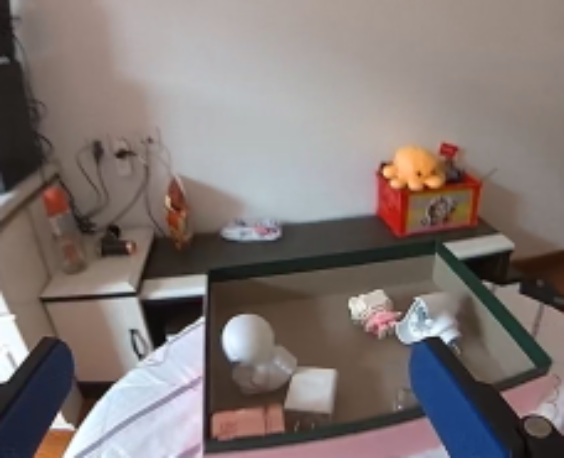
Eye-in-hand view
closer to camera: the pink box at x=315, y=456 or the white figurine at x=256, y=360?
pink box
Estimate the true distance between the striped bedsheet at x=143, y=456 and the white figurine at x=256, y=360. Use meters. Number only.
0.12
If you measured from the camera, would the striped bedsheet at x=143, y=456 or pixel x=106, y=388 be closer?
striped bedsheet at x=143, y=456
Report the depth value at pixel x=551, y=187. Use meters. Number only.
1.60
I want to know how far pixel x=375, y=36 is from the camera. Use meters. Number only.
1.25
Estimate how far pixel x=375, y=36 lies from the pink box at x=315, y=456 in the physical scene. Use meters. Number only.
1.31
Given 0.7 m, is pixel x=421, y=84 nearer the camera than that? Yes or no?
no
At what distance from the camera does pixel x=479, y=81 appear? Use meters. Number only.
1.36
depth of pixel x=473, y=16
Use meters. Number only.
1.26
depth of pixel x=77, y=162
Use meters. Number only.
1.24
